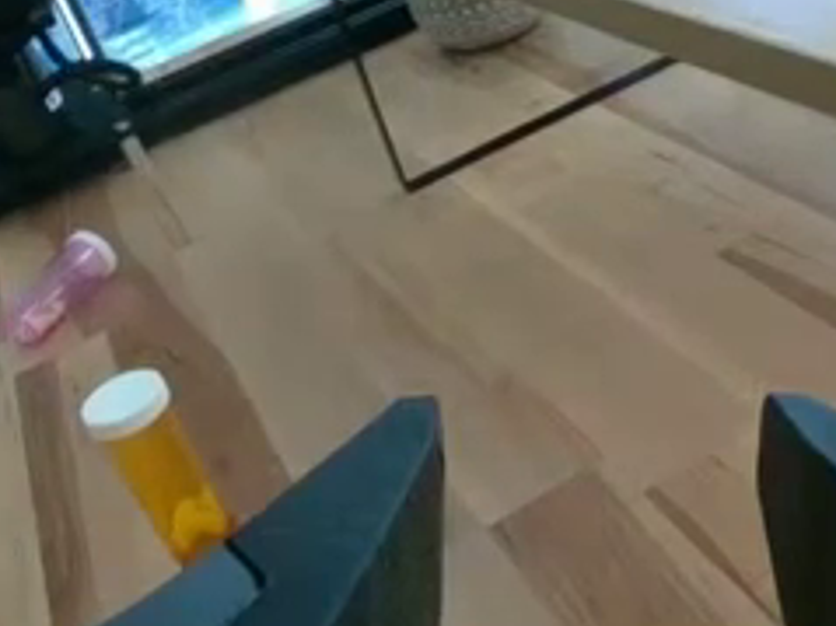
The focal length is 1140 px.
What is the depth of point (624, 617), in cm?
29.9
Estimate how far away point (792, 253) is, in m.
0.421
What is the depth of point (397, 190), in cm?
56.2
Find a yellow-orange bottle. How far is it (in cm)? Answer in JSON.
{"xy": [127, 414], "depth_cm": 34.3}
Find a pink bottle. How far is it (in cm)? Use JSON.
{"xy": [82, 267], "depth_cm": 56.2}
